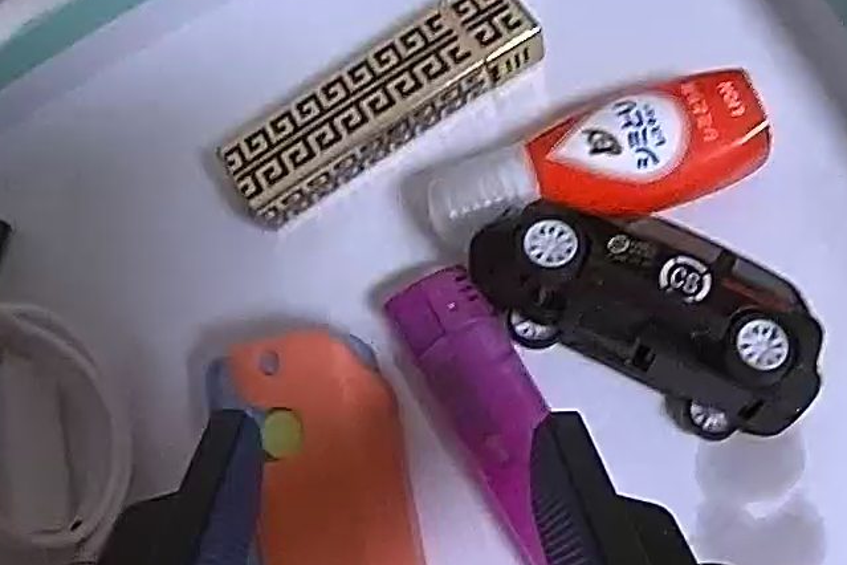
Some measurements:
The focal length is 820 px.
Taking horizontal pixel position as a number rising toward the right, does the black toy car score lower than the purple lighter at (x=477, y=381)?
no
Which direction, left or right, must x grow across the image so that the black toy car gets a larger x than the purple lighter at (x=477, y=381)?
right
